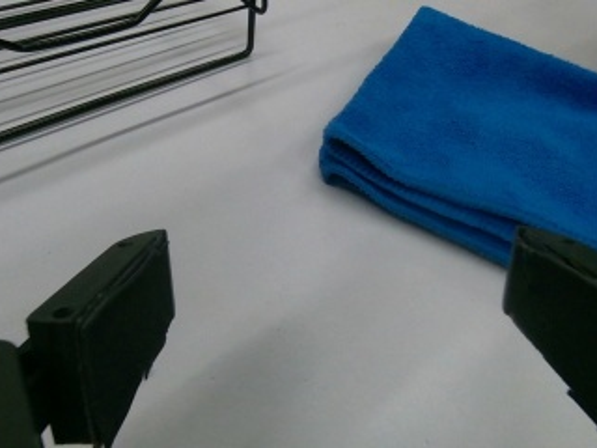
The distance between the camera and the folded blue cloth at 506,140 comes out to eight inches.
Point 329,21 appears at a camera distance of twelve inches.
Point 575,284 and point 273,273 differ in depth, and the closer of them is point 575,284.
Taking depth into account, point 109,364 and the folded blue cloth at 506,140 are eight inches apart.
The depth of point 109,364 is three inches.
